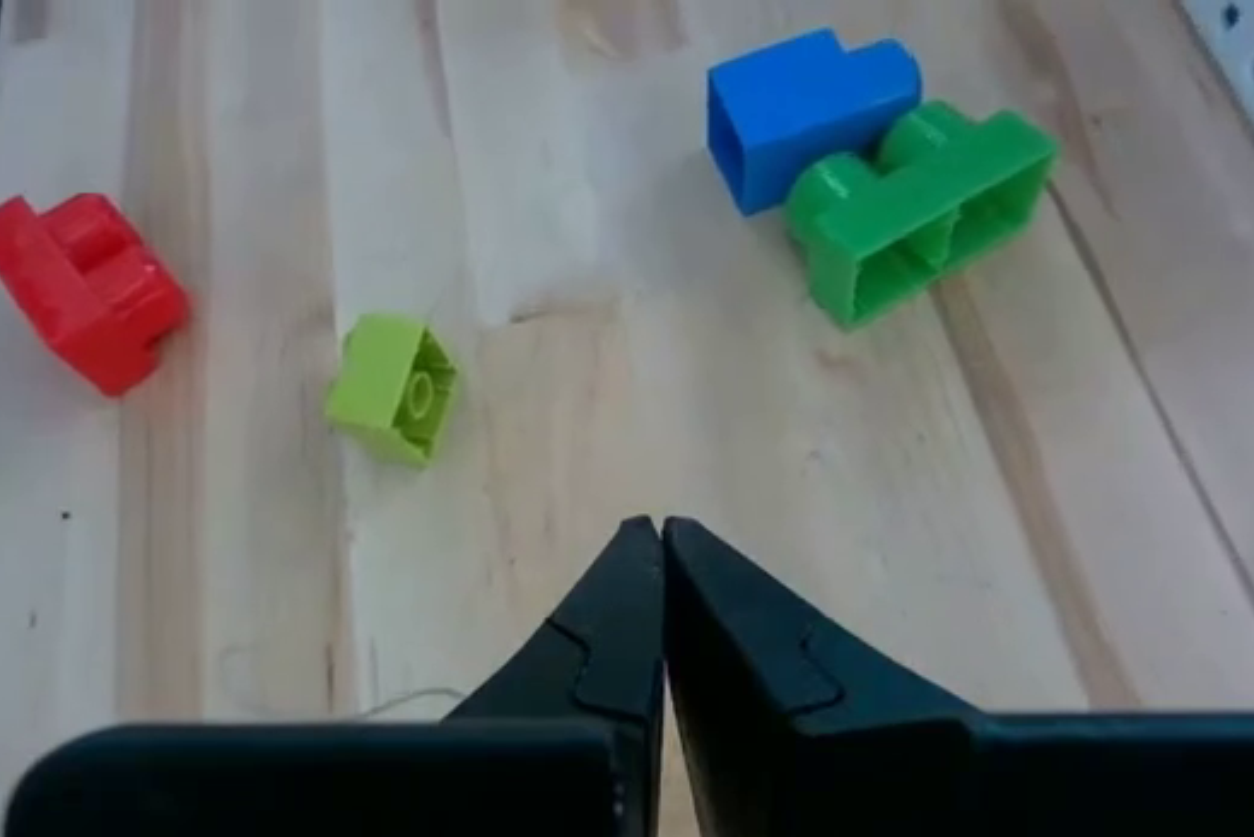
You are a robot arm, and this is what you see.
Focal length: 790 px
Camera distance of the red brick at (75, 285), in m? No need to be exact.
0.23

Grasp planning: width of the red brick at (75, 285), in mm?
43

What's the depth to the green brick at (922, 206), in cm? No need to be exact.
20

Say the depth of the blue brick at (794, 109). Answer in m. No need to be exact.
0.22

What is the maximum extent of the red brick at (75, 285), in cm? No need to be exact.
7

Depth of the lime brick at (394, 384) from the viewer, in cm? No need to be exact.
20

